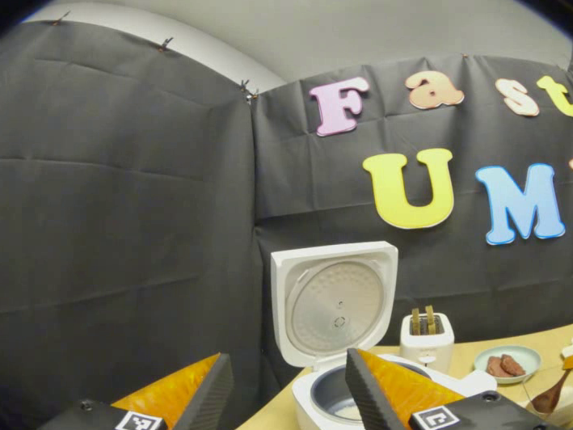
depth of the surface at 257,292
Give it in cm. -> 111.9 centimeters
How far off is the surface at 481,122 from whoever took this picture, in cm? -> 73.2 centimeters
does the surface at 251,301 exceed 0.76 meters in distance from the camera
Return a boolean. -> true
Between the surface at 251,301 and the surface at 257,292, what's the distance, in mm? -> 62 millimeters
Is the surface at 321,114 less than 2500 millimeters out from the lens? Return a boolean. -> true
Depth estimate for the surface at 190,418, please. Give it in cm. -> 6.2 centimeters
